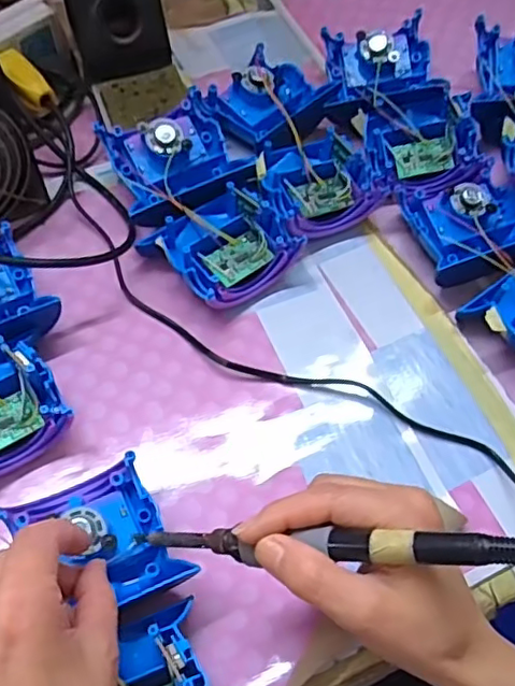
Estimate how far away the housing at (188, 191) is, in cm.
45.7
